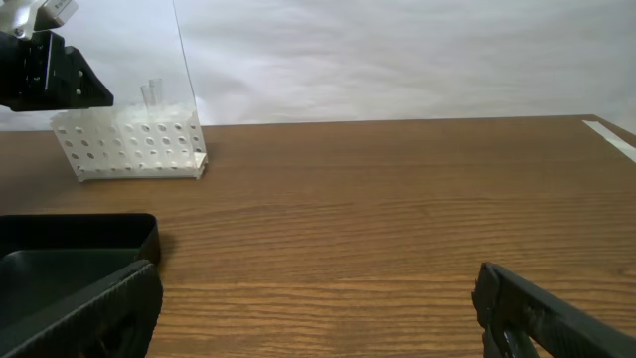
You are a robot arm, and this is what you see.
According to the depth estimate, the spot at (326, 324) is 0.268 metres from the camera.
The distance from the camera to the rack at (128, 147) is 0.439 metres.
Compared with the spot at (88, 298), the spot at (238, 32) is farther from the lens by 0.468 metres.
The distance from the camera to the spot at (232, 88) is 0.587 metres.
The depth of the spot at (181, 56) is 0.557 metres.
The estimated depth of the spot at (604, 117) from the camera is 0.629 metres.
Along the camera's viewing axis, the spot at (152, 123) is 0.422 metres out.
